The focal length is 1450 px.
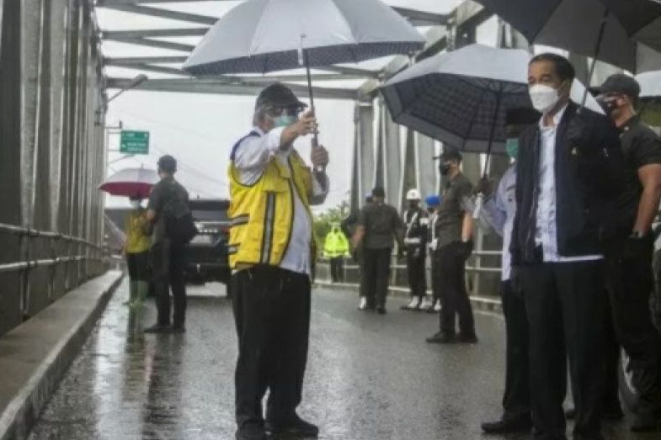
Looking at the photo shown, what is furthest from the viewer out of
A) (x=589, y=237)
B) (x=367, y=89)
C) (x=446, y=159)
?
(x=367, y=89)

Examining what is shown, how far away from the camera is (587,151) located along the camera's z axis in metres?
5.68

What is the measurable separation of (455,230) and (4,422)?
8023mm

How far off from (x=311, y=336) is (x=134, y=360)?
3.25 m

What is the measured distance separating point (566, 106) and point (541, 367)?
3.47ft

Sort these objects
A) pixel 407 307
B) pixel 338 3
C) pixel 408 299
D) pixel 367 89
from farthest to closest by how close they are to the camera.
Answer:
pixel 367 89 > pixel 408 299 > pixel 407 307 > pixel 338 3

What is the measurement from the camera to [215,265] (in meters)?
21.9

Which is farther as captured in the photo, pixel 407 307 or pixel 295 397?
pixel 407 307

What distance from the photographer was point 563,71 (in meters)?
5.82

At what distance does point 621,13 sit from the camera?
231 inches

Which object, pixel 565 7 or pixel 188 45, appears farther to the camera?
pixel 188 45

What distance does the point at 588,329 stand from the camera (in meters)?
5.61

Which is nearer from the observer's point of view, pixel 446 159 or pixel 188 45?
pixel 446 159

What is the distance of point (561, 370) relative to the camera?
5877 mm

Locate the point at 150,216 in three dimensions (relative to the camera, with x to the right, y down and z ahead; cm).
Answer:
(-165, -3, 1330)

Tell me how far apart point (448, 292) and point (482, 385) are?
3.82 m

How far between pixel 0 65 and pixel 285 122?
3.68 m

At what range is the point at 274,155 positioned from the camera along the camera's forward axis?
6204 millimetres

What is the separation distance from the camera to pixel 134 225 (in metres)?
16.7

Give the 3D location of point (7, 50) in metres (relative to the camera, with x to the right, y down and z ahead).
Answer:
(-2.18, -1.15, 9.82)

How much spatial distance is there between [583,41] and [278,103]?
1550 millimetres

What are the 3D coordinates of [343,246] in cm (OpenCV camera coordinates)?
(29, 61, 3263)

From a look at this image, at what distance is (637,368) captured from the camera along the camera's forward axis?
22.9 ft
